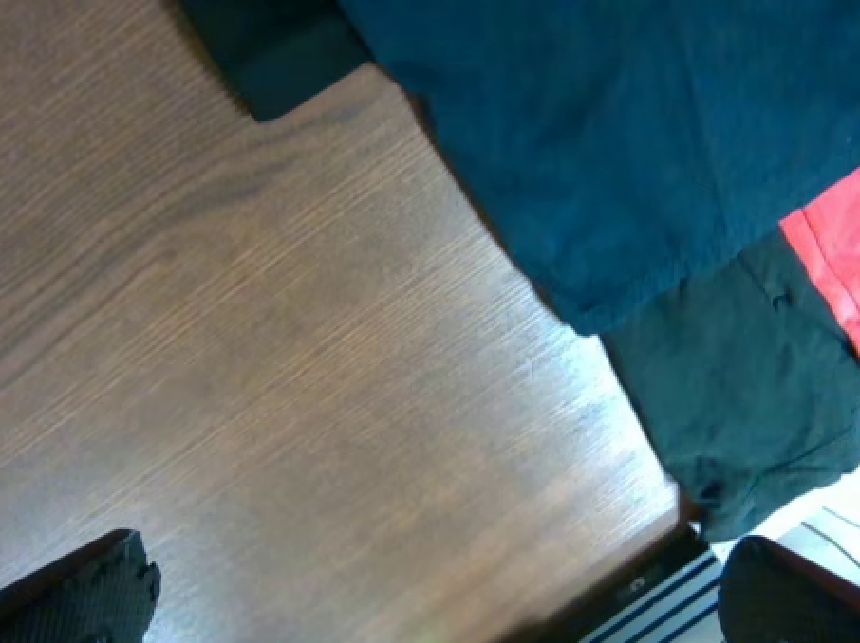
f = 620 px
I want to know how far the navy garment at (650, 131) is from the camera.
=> 261 millimeters
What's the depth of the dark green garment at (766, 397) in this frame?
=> 342 millimeters
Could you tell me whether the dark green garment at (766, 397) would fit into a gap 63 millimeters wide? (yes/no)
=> No
